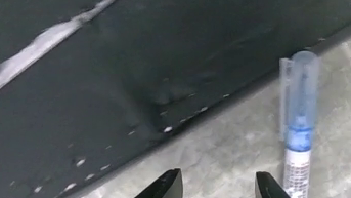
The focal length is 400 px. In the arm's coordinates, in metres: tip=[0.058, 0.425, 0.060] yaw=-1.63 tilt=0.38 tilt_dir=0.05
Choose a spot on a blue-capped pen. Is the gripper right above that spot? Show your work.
Blue-capped pen: pixel (298, 126)
Spot straight below the gripper: (224, 123)
Offset right in the picture ~ 0.033 m
Offset up in the picture ~ 0.004 m
Picture right, in the arm's axes = (cos(yaw), sin(yaw)) = (cos(-1.63), sin(-1.63)) = (-0.059, -0.998)
Picture up, in the arm's axes = (-sin(yaw), cos(yaw)) = (0.998, -0.059)
Move = offset right * picture right + offset up * picture up = 0.033 * (-0.059, -0.998) + 0.004 * (0.998, -0.059) = (0.002, -0.033) m
Target = tip + move = (0.058, 0.425) + (0.002, -0.033) = (0.060, 0.392) m
Distance to move = sqrt(0.002**2 + (-0.033)**2) = 0.033 m
Lined up (within 0.02 m)? 0.033 >= 0.02, so no
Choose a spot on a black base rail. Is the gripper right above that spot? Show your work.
Black base rail: pixel (101, 39)
Spot straight below the gripper: (224, 123)
Offset right in the picture ~ -0.051 m
Offset up in the picture ~ 0.040 m
Picture right, in the arm's axes = (cos(yaw), sin(yaw)) = (cos(-1.63), sin(-1.63)) = (-0.059, -0.998)
Picture up, in the arm's axes = (-sin(yaw), cos(yaw)) = (0.998, -0.059)
Move = offset right * picture right + offset up * picture up = -0.051 * (-0.059, -0.998) + 0.040 * (0.998, -0.059) = (0.043, 0.049) m
Target = tip + move = (0.058, 0.425) + (0.043, 0.049) = (0.101, 0.474) m
Distance to move = sqrt(0.043**2 + 0.049**2) = 0.065 m
Lined up (within 0.02 m)? 0.065 >= 0.02, so no
